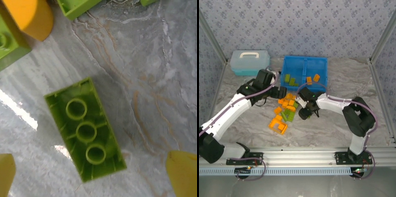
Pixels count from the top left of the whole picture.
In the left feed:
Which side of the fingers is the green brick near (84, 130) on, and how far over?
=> left 0.4cm
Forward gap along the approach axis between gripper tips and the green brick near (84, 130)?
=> 2.2cm
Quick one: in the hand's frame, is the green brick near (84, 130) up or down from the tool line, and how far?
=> up 0.4cm
